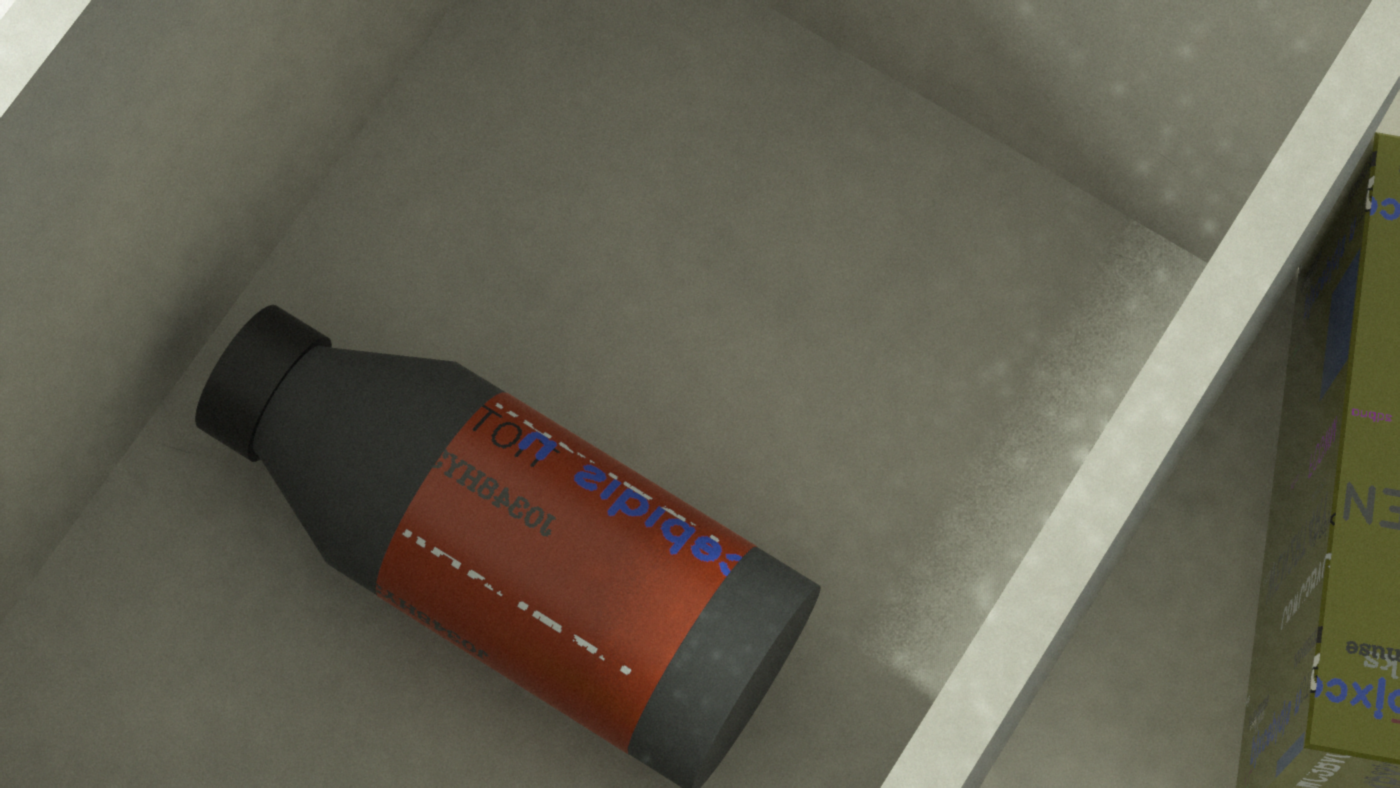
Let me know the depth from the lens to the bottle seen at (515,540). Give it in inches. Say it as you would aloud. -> Twenty-five inches
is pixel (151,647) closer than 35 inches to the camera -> Yep
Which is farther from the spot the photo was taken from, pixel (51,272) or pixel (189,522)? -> Pixel (189,522)
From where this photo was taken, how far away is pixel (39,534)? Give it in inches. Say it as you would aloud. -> Twenty-six inches
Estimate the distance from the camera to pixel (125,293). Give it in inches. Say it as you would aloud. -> Twenty-five inches
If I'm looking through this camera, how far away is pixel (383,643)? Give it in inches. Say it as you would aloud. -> Twenty-seven inches
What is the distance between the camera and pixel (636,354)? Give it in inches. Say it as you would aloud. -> Twenty-seven inches
